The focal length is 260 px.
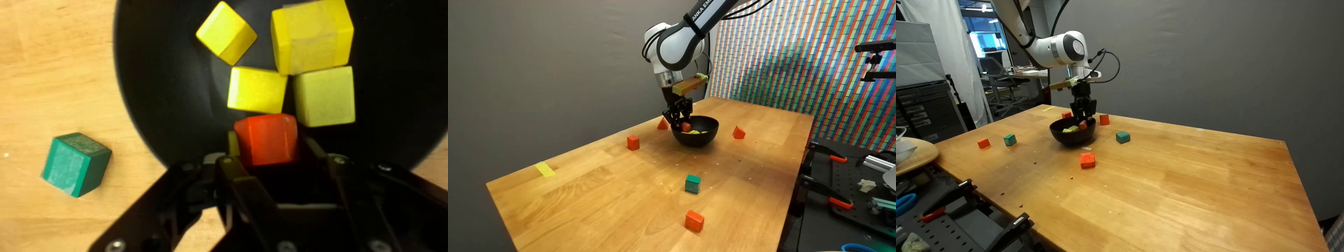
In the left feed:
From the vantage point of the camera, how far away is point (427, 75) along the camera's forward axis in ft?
0.436

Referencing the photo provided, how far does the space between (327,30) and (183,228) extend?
127 mm

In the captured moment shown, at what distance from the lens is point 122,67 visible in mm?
136

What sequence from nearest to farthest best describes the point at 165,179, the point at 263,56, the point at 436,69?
the point at 165,179 → the point at 436,69 → the point at 263,56

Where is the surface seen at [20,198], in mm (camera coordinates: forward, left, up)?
(262, 209, -72)

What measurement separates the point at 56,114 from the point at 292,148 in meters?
0.215

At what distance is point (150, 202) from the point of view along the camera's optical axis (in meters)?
0.094

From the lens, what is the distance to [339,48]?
0.146m

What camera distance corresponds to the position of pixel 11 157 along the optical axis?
256 mm

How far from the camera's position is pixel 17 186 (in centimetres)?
26.0

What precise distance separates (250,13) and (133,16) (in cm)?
8.6

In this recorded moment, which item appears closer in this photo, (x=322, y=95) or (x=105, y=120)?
(x=322, y=95)

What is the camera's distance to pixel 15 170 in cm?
25.7

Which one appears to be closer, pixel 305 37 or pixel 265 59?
pixel 305 37

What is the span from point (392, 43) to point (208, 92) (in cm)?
12.1

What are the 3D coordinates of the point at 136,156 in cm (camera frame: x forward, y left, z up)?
(22.7, 7.9, -2.6)

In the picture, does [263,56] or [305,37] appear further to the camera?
[263,56]

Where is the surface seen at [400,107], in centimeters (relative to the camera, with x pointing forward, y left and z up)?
(14.1, -9.6, 1.1)

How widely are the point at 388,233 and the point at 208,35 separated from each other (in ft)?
0.472

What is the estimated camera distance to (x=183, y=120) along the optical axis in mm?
174

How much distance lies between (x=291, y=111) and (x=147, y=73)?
10.5 cm

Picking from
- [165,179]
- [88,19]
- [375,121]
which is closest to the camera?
[165,179]

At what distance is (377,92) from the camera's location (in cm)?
15.7
